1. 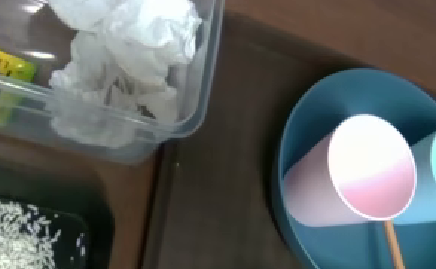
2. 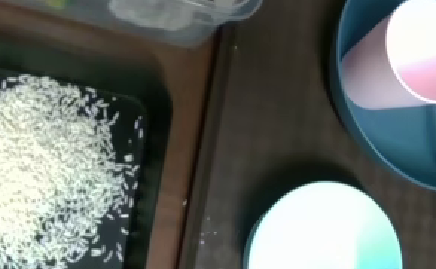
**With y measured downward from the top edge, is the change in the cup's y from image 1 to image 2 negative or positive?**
negative

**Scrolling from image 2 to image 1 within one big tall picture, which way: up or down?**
up

